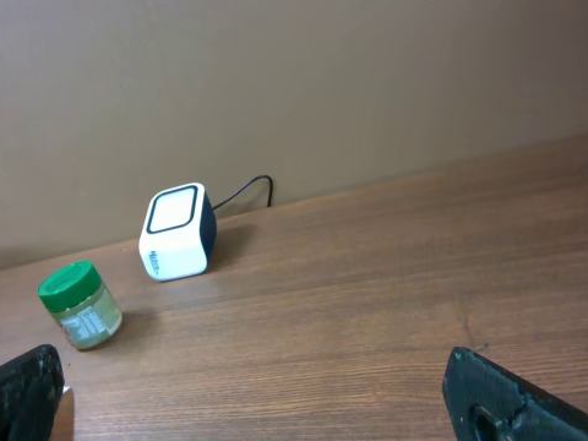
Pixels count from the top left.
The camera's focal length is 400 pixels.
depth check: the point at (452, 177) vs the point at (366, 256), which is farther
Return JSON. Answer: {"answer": "point at (452, 177)"}
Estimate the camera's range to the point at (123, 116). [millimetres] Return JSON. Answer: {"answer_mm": 597}
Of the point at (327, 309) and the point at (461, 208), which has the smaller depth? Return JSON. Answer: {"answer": "point at (327, 309)"}
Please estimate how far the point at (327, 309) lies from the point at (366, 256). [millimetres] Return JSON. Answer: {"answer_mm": 91}
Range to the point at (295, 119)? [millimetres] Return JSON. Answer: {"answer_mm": 587}
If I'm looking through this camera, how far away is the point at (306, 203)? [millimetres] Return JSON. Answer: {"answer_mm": 618}
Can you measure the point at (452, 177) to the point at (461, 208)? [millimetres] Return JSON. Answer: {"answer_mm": 90}
